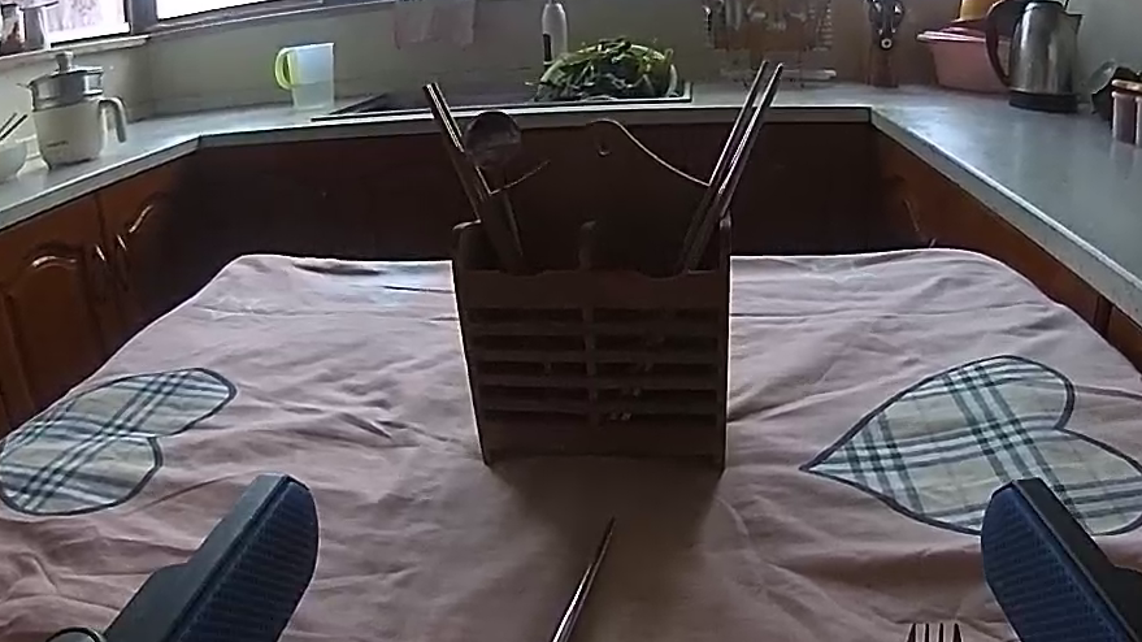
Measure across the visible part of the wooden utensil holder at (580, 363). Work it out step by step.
Physical size ~ 14.1 cm
Opposite edges: (464, 345), (726, 345)
Size in the image = 726 - 464 = 262 px
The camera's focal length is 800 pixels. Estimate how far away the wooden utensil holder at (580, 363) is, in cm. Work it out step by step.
Depth = focal length * physical size / size in the image = 800 * 14.1 / 262 = 43.1 cm
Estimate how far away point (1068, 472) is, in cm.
38.0
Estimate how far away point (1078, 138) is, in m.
1.13
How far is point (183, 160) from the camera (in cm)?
149.4
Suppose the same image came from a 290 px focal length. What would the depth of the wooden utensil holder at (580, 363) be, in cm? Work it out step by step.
Depth = focal length * physical size / size in the image = 290 * 14.1 / 262 = 15.6 cm
